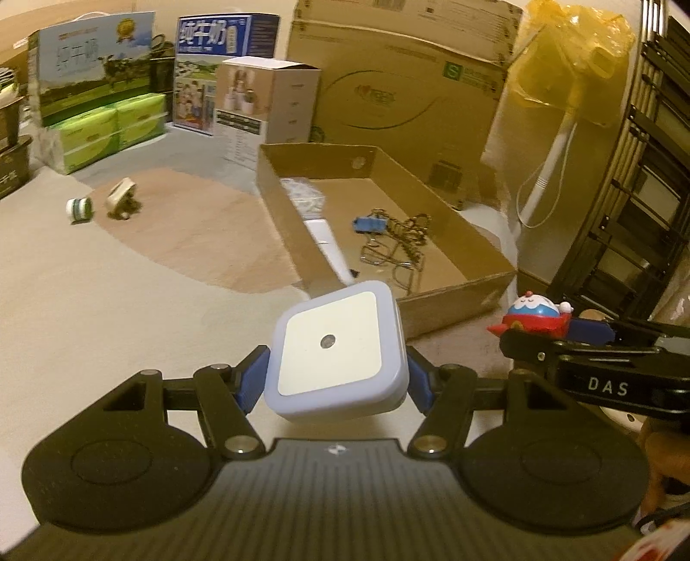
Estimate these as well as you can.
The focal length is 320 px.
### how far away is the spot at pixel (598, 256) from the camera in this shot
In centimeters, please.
78.9 centimeters

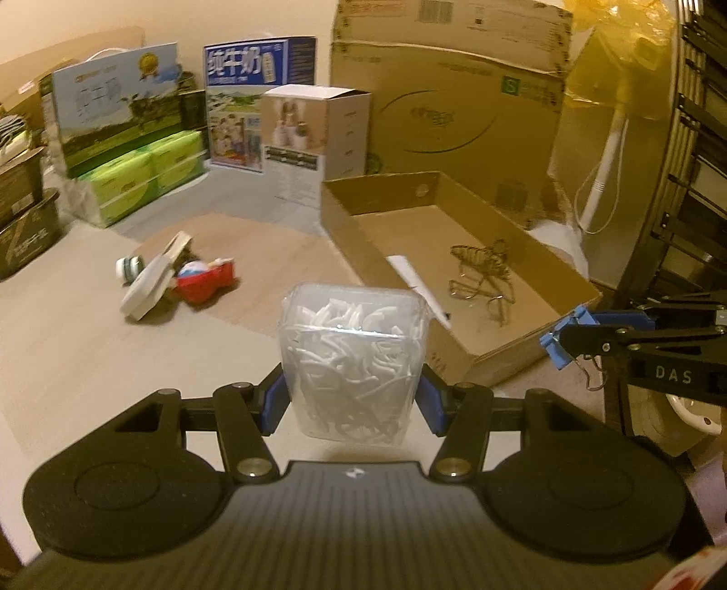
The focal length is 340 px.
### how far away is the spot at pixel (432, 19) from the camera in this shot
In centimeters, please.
39.4 centimeters

